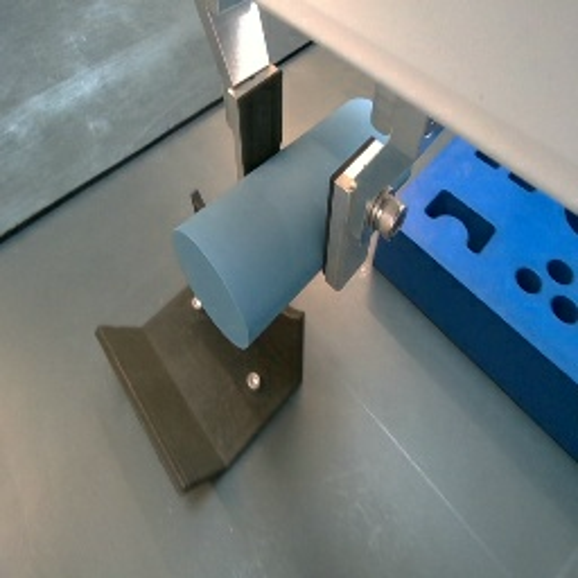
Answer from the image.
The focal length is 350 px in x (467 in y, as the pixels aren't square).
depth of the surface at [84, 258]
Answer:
0.344 meters
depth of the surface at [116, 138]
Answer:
0.396 meters
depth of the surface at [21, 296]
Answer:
0.325 meters
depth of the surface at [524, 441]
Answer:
0.254 meters
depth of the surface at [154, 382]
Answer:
0.261 meters
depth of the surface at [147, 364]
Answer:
0.270 meters
